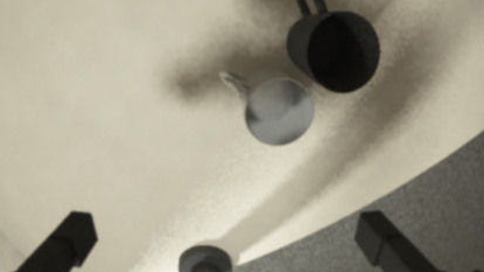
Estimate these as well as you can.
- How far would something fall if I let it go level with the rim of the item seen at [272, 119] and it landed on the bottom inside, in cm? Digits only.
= 6
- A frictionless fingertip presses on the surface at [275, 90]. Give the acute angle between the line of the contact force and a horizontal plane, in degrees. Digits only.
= 90
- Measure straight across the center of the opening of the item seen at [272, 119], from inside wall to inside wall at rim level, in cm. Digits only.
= 7
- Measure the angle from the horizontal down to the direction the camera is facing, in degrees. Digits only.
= 66
